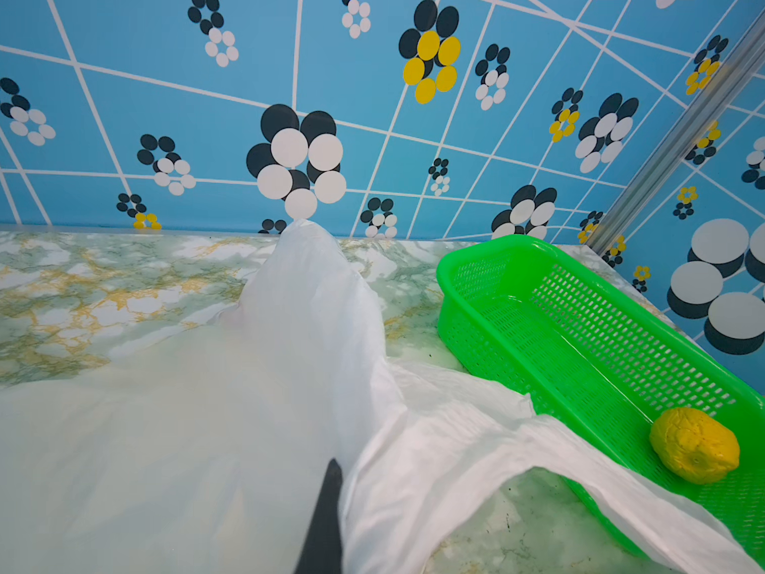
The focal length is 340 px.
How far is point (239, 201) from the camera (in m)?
0.540
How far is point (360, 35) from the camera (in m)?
0.440
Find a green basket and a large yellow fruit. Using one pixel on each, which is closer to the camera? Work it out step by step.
Green basket: pixel (543, 329), depth ≈ 52.6 cm
Large yellow fruit: pixel (695, 445), depth ≈ 37.1 cm
Compare the depths: 37.1 < 52.6
Closer to the camera: large yellow fruit
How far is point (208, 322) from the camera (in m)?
0.405
